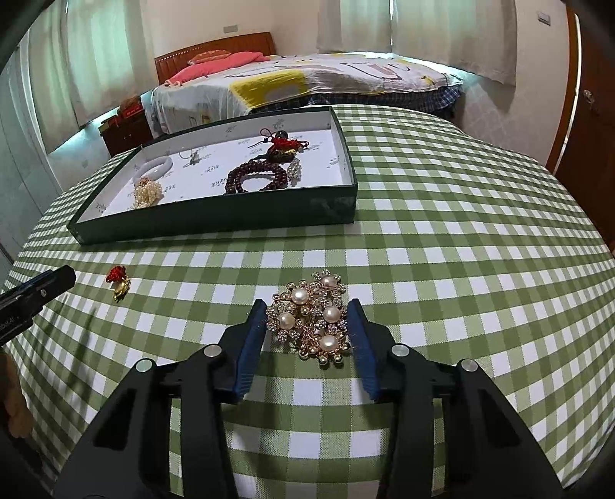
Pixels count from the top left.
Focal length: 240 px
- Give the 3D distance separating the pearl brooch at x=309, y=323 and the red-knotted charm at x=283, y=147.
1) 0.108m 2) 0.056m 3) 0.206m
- 3
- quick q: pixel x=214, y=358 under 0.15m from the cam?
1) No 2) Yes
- 2
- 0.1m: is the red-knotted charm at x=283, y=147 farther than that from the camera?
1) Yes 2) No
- 1
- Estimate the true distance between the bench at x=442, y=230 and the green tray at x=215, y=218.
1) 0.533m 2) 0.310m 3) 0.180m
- 3
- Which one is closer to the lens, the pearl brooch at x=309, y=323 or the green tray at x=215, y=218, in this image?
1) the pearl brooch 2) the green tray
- 1
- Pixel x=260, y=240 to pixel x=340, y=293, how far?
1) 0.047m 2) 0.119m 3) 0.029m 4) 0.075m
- 4
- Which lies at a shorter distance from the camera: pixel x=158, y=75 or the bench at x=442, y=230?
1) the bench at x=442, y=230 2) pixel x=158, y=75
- 1
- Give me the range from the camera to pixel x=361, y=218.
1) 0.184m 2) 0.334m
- 1
